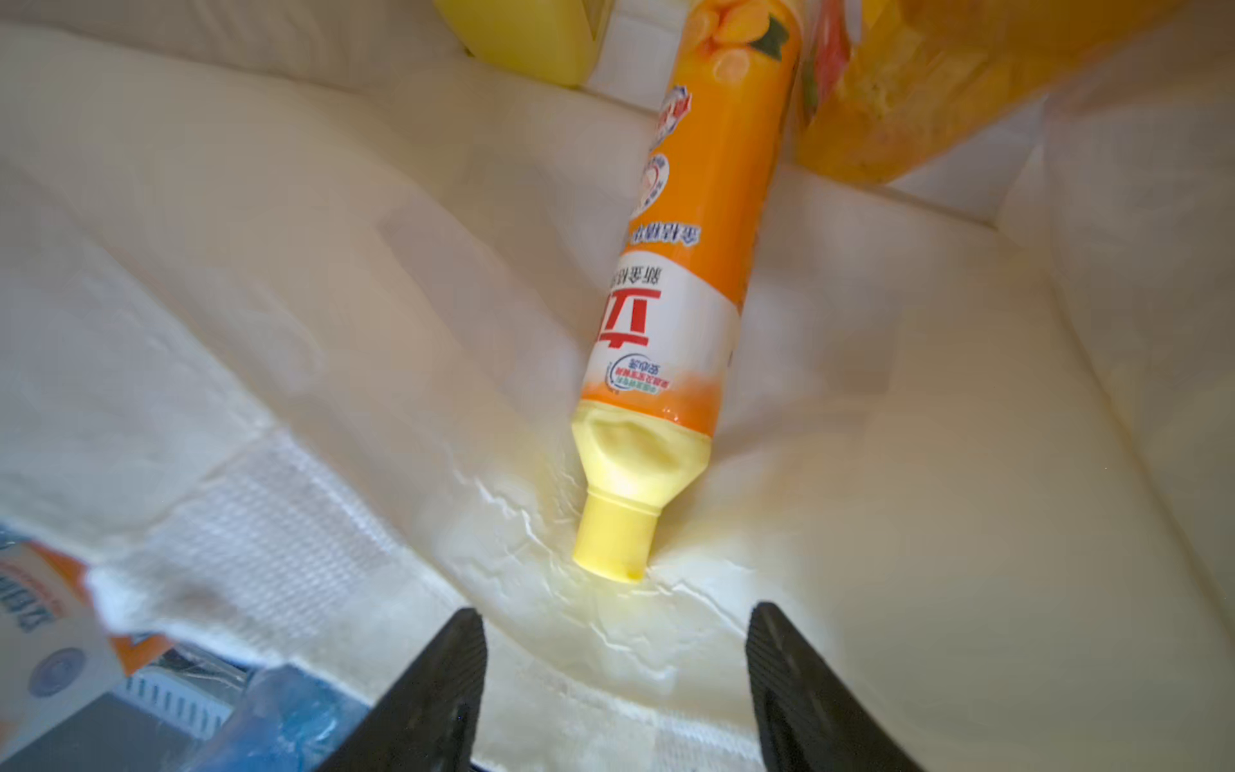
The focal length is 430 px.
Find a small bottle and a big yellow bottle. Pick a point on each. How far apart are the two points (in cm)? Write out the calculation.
Small bottle: at (538, 38), depth ≈ 19.5 cm
Big yellow bottle: at (666, 339), depth ≈ 15.1 cm
Offset across the image ≈ 14.1 cm
Depth offset = 19.5 − 15.1 = 4.4 cm
Total distance = √(offset across the image² + depth offset²) = √(14.1² + 4.4²) = 14.8 cm
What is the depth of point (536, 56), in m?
0.21
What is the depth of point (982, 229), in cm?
20.9
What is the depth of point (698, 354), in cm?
15.4
